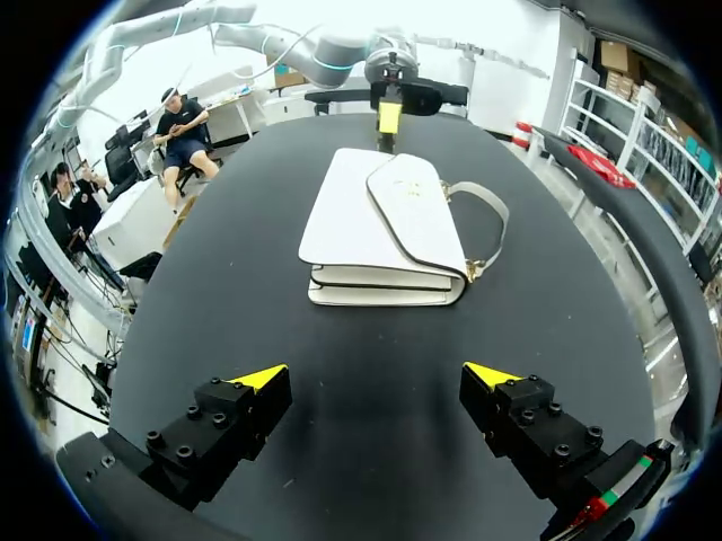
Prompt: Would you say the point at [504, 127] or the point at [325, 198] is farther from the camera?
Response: the point at [504, 127]

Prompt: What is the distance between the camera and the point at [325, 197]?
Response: ~8.2 inches

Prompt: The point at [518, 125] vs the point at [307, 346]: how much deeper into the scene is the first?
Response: ~89.9 inches

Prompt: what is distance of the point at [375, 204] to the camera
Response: ~8.1 inches

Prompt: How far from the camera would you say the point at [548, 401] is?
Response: ~2.4 inches

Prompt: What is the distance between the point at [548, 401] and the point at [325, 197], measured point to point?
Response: ~8.6 inches

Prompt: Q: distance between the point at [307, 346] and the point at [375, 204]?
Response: ~5.3 inches

